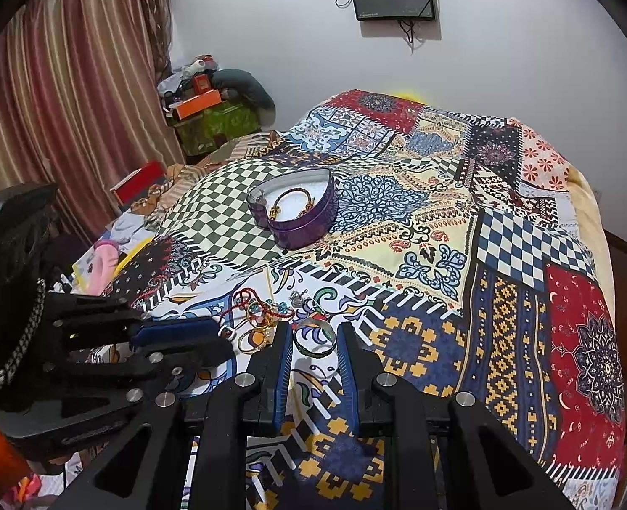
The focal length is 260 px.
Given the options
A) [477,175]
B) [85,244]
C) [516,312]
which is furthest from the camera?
[85,244]

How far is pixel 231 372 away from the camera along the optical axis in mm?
135

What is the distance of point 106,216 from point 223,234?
5.425 ft

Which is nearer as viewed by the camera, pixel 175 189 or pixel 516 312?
pixel 516 312

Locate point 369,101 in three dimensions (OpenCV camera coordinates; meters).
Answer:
(0.159, -0.434, 0.630)

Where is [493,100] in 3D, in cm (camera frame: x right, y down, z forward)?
(88.8, -77.8, 88.8)

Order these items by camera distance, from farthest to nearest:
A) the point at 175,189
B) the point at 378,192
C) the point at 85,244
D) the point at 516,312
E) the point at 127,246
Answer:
the point at 85,244, the point at 175,189, the point at 127,246, the point at 378,192, the point at 516,312

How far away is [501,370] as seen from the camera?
0.414 ft

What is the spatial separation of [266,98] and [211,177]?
4.772ft

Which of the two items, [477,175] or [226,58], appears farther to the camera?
[226,58]

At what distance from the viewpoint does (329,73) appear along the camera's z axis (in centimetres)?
125.0

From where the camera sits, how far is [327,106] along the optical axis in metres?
0.598

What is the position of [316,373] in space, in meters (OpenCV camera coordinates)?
(0.002, 0.065, 0.132)

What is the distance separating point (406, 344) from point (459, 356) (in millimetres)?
35

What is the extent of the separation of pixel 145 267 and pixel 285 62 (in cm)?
160.4

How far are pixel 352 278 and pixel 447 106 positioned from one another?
4.457 ft

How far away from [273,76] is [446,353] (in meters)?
1.801

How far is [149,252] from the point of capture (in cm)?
28.1

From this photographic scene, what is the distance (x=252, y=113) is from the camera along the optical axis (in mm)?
1583

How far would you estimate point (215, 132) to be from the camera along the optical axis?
1.402m

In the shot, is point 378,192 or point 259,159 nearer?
point 378,192

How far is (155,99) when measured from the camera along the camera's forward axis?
1.353 meters

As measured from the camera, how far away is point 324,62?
1203 millimetres
